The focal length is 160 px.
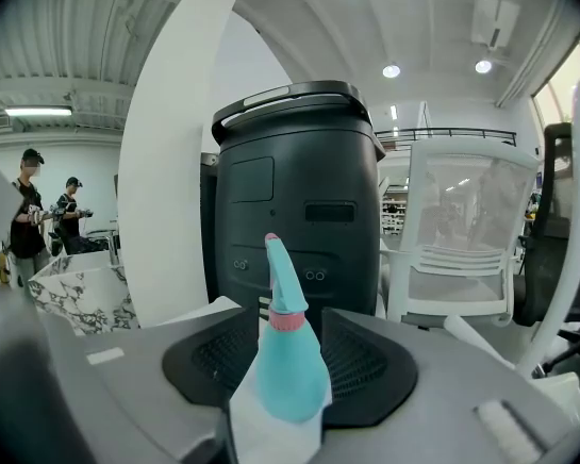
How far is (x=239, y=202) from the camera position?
0.459m

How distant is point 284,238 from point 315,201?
123 millimetres

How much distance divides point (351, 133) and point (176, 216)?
21.10 inches

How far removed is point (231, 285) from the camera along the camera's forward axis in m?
0.503

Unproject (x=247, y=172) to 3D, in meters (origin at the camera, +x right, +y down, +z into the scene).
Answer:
(-0.123, -0.171, 0.439)

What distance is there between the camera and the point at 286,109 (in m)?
0.383

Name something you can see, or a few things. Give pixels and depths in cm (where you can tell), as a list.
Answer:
- dark bin (292, 194): 39.8 cm
- white chair (460, 246)
- spray bottle (290, 374)

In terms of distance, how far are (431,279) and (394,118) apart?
6.283 m

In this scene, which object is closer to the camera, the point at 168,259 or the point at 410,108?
the point at 168,259

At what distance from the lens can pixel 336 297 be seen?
0.392 meters

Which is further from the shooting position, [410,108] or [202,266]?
[410,108]

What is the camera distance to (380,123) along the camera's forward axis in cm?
447.8

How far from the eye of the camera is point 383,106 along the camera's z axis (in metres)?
4.077

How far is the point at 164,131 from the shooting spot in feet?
1.129

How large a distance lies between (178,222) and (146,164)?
0.622ft

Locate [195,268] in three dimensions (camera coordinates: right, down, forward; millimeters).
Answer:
(-307, 120, 471)

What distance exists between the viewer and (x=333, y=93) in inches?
11.63
